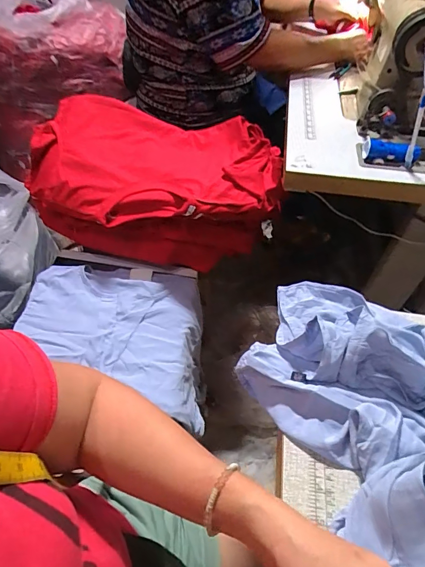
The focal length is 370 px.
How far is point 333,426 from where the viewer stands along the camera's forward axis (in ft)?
1.196

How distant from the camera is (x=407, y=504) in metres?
0.281

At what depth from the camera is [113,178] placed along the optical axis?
768 millimetres

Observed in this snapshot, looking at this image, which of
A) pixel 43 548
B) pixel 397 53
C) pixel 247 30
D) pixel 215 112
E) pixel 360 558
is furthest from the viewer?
pixel 215 112

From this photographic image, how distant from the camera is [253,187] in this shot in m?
0.763

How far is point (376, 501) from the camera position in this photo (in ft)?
0.984

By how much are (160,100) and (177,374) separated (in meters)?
0.747

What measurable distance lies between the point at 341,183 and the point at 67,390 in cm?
57.1

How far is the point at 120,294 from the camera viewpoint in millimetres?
798

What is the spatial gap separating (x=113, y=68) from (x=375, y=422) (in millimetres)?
1212

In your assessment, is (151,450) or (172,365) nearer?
(151,450)

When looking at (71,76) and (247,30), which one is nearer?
(247,30)

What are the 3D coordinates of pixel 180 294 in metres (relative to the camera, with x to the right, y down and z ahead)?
(-0.071, 0.024, 0.814)

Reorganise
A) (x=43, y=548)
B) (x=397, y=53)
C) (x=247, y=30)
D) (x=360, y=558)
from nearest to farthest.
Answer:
(x=43, y=548), (x=360, y=558), (x=397, y=53), (x=247, y=30)

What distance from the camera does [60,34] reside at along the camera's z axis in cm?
103.7

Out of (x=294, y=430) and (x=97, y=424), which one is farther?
(x=294, y=430)

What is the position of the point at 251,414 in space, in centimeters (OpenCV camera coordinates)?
(11.2, 37.5, 106.4)

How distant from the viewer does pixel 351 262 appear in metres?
1.506

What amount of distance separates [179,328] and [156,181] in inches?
12.03

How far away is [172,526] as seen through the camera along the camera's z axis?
0.454m

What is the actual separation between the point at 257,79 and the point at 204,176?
548mm

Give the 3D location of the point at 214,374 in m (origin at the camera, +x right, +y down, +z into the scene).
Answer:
(0.005, 0.269, 1.101)

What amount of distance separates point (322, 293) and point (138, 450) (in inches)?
11.23
